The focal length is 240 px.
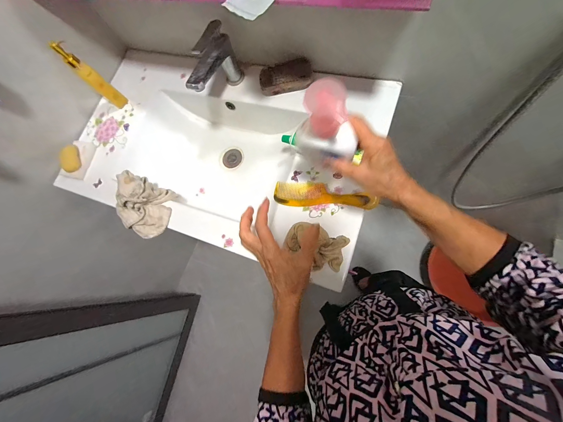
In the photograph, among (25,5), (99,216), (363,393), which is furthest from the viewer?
(99,216)

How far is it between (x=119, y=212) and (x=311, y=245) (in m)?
0.471

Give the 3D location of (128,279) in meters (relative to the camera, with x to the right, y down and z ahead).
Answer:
(-0.683, 0.305, 1.071)

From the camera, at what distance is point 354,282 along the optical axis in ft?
3.896

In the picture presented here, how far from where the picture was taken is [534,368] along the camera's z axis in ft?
0.599

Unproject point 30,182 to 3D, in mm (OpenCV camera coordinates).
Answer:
(-686, -78, 656)

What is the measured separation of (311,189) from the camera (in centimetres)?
50.5

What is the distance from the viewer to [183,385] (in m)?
1.203

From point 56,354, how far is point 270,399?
0.937 meters

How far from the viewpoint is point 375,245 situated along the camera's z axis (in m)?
1.187

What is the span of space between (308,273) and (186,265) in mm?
1174

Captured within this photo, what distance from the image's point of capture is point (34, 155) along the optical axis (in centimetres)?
63.3

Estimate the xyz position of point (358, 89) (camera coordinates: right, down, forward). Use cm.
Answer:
(17.1, -26.8, 53.0)

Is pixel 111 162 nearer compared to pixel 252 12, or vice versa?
pixel 252 12

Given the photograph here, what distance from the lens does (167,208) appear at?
56.3 centimetres

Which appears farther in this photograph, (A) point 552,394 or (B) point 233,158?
(B) point 233,158

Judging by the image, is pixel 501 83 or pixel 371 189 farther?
pixel 501 83

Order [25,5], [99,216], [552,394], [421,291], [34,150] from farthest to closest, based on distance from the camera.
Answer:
1. [99,216]
2. [34,150]
3. [25,5]
4. [421,291]
5. [552,394]

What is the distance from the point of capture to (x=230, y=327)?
1.356m

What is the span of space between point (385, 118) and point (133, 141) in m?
0.648

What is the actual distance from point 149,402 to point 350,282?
1.097 metres

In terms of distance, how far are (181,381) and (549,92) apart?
1.789 metres

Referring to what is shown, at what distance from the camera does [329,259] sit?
44.7 centimetres
